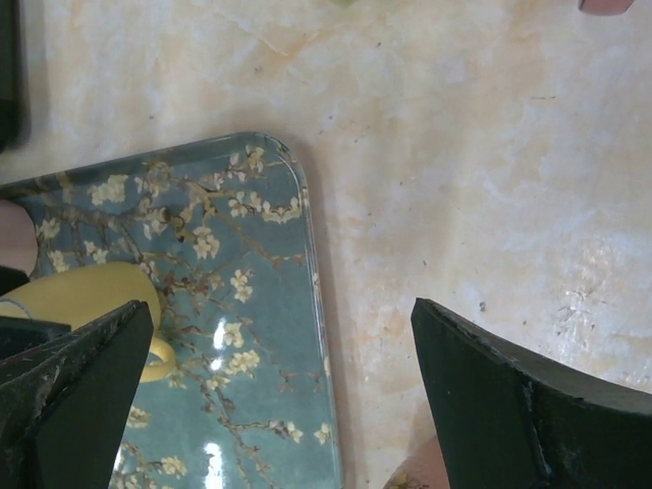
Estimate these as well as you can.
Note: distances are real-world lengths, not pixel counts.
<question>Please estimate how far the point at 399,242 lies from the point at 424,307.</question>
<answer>15.7cm</answer>
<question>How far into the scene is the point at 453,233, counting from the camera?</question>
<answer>28.7cm</answer>
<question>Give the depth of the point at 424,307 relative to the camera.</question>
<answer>14.3cm</answer>
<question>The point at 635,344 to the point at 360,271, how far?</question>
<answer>16.4cm</answer>
